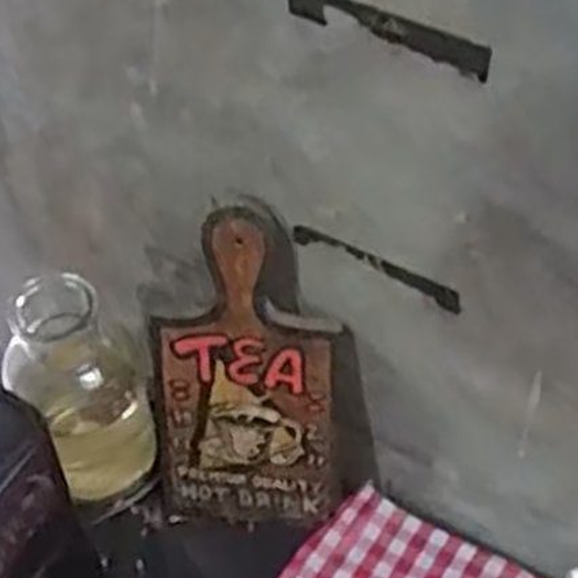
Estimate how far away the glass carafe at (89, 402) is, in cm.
83.3
